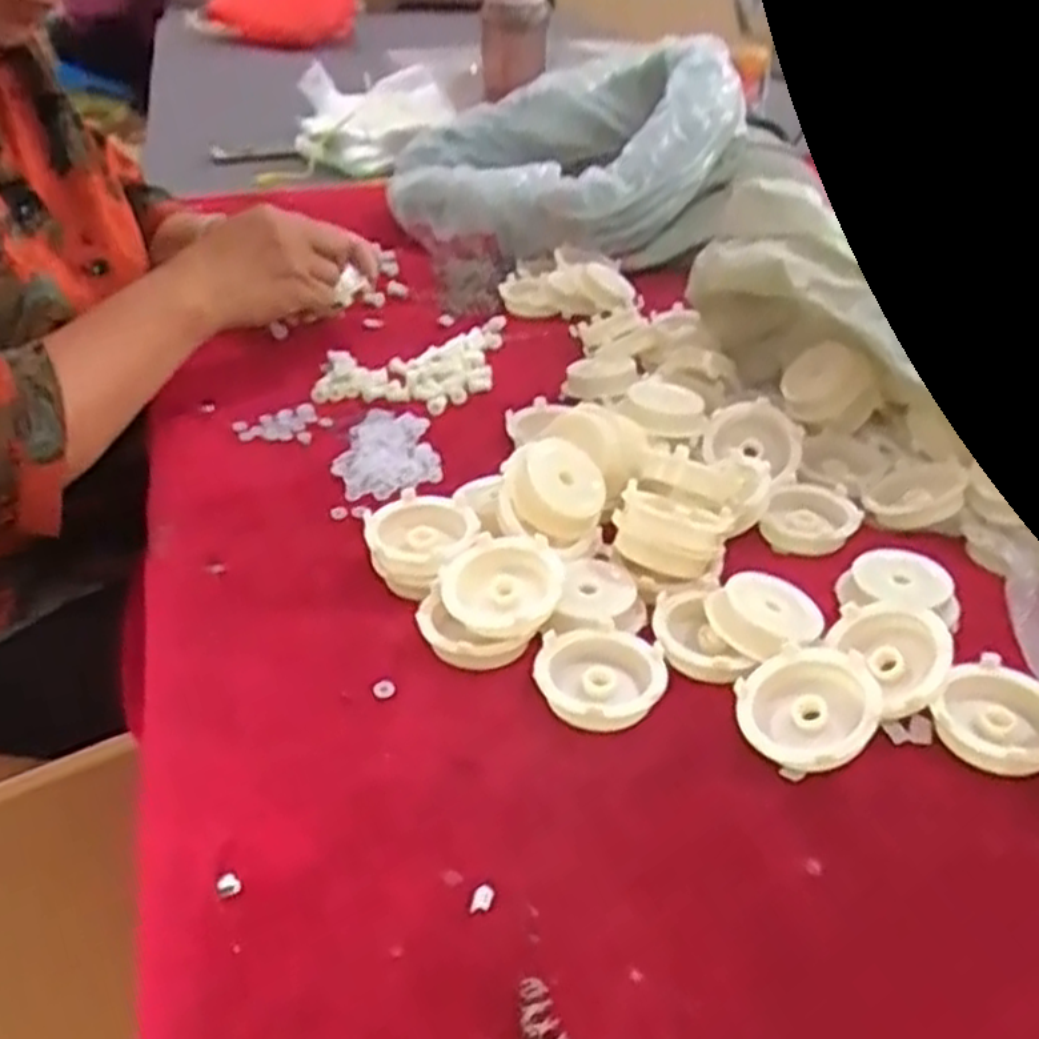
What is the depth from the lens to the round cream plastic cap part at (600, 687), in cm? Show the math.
Edges: (532, 678), (669, 678)
Real size parallel to the image plane: about 6.2 cm
Apparent size = 669 - 532 = 137 px
Focal length: about 1000 px
Depth = focal length * real size / apparent size = 1000 * 6.2 / 137 = 45.3 cm
